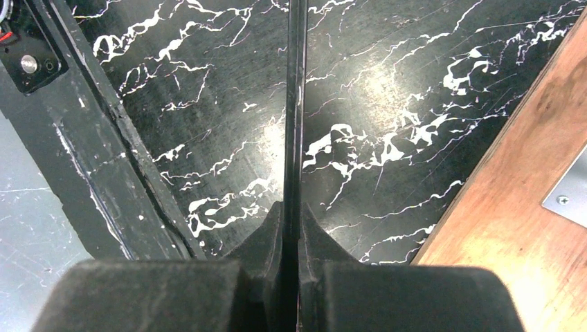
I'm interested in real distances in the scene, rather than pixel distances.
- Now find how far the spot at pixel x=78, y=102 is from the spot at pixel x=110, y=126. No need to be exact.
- About 47 mm
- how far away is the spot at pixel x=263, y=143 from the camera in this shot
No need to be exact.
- About 315 mm
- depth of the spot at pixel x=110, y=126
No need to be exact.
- About 346 mm
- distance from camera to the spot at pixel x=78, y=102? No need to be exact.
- About 346 mm
